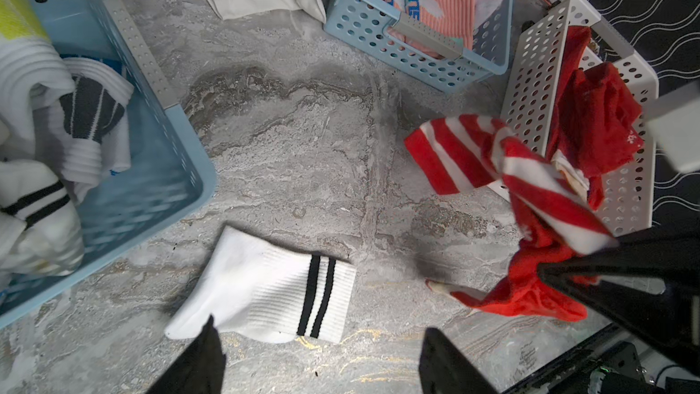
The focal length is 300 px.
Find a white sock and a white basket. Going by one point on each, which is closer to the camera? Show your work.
White sock: pixel (274, 294), depth: about 27.8 cm
White basket: pixel (624, 211), depth: about 41.6 cm
Depths: 27.8 < 41.6
Closer: white sock
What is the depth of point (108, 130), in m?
0.221
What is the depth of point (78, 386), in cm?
22.8
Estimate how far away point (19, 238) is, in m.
0.195
